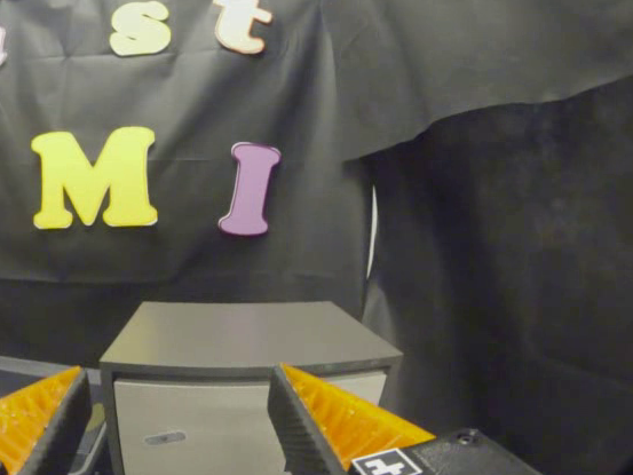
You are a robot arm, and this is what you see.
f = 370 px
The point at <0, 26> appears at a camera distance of 45 cm.
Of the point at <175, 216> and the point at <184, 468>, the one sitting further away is the point at <175, 216>.
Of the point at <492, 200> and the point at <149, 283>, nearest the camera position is the point at <492, 200>.
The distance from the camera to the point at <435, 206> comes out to 73 cm.
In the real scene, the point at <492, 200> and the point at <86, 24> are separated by 92 cm, point to point.
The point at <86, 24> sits 56 cm from the camera.
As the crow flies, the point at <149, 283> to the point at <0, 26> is 78 cm.
